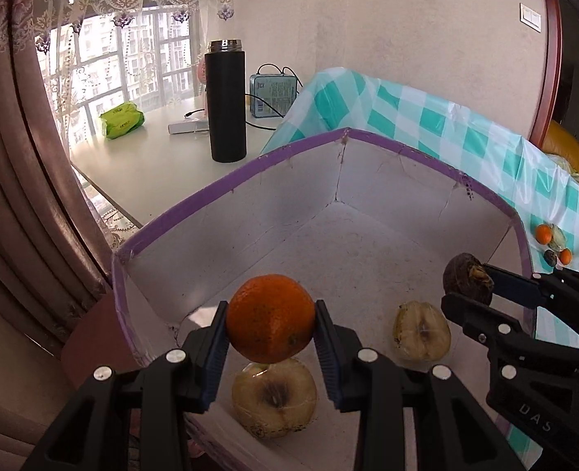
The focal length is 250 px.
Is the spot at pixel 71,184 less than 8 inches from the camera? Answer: No.
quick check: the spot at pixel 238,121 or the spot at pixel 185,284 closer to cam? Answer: spot at pixel 185,284
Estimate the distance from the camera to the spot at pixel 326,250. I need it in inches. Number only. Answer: 12.0
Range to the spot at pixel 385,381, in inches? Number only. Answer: 2.4
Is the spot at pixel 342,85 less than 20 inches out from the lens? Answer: Yes.
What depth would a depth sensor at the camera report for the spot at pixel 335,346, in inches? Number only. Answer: 3.2
